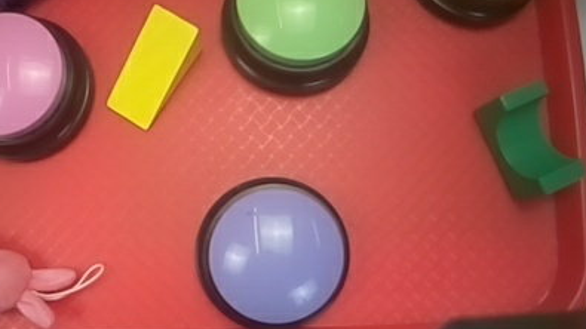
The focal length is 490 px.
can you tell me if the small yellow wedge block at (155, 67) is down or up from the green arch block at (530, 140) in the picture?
up
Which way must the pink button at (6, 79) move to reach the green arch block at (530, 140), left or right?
right
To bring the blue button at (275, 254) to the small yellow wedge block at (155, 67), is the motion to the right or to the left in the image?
left
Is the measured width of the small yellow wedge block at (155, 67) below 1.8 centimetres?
no
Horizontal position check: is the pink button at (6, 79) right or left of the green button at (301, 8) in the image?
left
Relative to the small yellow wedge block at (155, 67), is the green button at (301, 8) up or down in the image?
up
